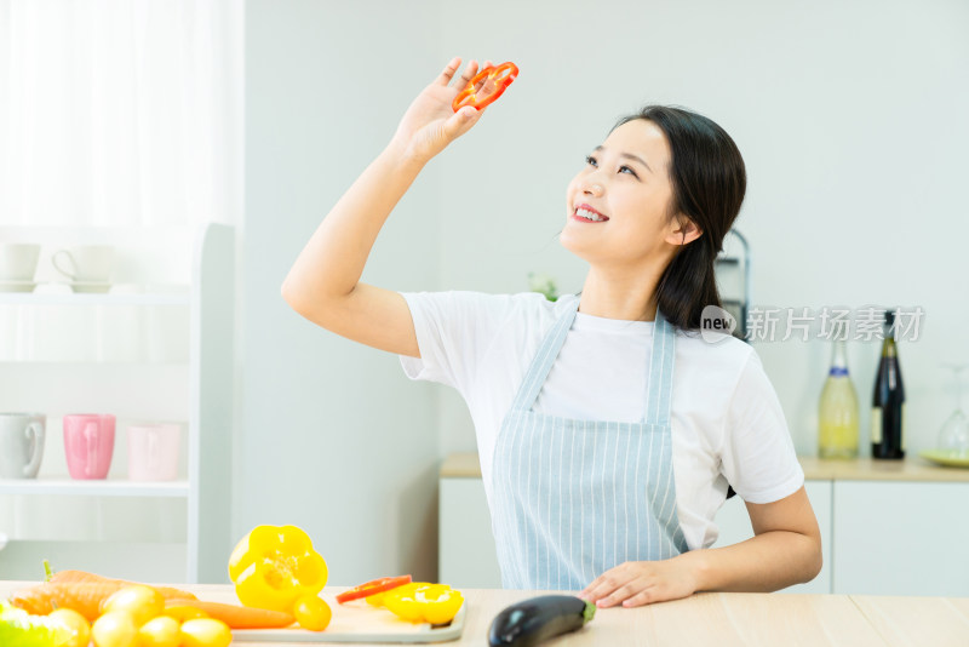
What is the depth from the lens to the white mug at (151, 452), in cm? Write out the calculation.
Opposite edges: (155, 423), (155, 481)
Actual size across the view ≈ 12.3 cm
Apparent size = 481 - 423 = 58 px
Focal length ≈ 940 px
Depth = focal length · actual size / apparent size = 940 · 12.3 / 58 = 199.3 cm
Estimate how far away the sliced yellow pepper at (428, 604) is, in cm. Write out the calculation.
Opposite edges: (383, 599), (462, 605)
Actual size across the view ≈ 8.1 cm
Apparent size = √((462 - 383)² + (605 - 599)²) = 79 px
Depth = focal length · actual size / apparent size = 940 · 8.1 / 79 = 96.4 cm
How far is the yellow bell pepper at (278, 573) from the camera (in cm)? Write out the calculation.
Opposite edges: (228, 568), (327, 568)
Actual size across the view ≈ 10.5 cm
Apparent size = 327 - 228 = 99 px
Depth = focal length · actual size / apparent size = 940 · 10.5 / 99 = 99.7 cm
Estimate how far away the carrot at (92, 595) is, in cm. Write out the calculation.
Opposite edges: (38, 584), (195, 598)
Actual size across the view ≈ 15.6 cm
Apparent size = √((195 - 38)² + (598 - 584)²) = 158 px
Depth = focal length · actual size / apparent size = 940 · 15.6 / 158 = 92.8 cm
